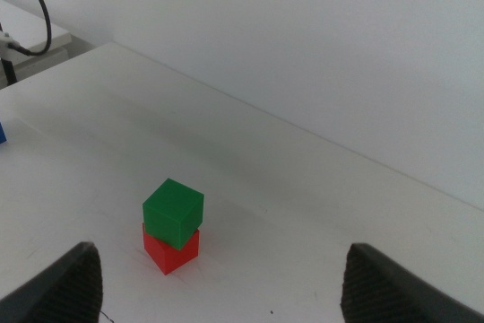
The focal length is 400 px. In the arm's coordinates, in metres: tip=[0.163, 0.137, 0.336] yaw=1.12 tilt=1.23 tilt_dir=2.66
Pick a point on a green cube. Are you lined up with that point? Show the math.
Green cube: at (173, 211)
Where the gripper would land if it went straight down: below the picture
Gap right in the picture ≈ -0.024 m
Gap up in the picture ≈ 0.235 m
Picture right, in the arm's axes = (cos(yaw), sin(yaw)) = (cos(1.12), sin(1.12)) = (0.436, 0.900)
Picture up, in the arm's axes = (-sin(yaw), cos(yaw)) = (-0.900, 0.436)
Move = gap right · picture right + gap up · picture up = -0.024 · (0.436, 0.900) + 0.235 · (-0.900, 0.436) = (-0.222, 0.081) m
New position = tip + move = (0.163, 0.137) + (-0.222, 0.081) = (-0.059, 0.218) m
Length of the move = √((-0.222)² + 0.081²) = 0.236 m
Lined up (within 0.02 m)? 0.236 ≥ 0.02, so no
